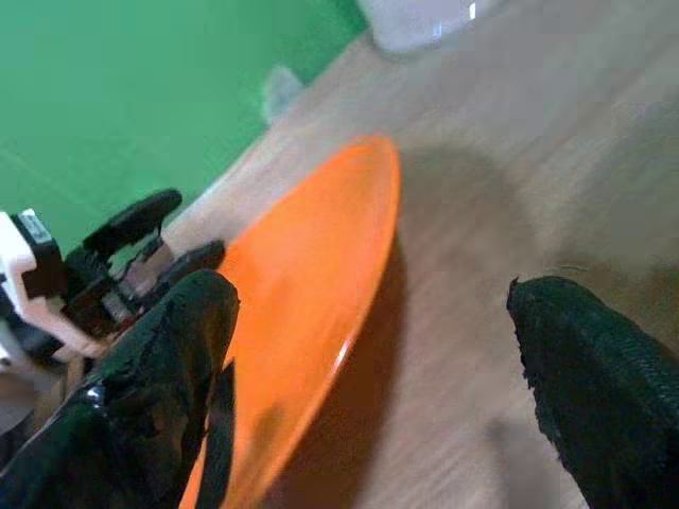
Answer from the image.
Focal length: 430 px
Tell me how far into the scene pixel (401, 40) sits, measured from the camera. Answer in mm.
295 mm.

between pixel (436, 451) and pixel (613, 339) which is further from camera
Pixel (436, 451).

Of pixel (536, 148) and pixel (625, 214), which has the smaller depth?
Pixel (625, 214).

Checking: how far is pixel (482, 141) from my camera right now? Answer in mm.
231 mm.

how far away is pixel (625, 214) from pixel (482, 141)
Answer in mm.
84 mm.

Give me the depth of pixel (648, 92). Answer in mm.
191 mm.

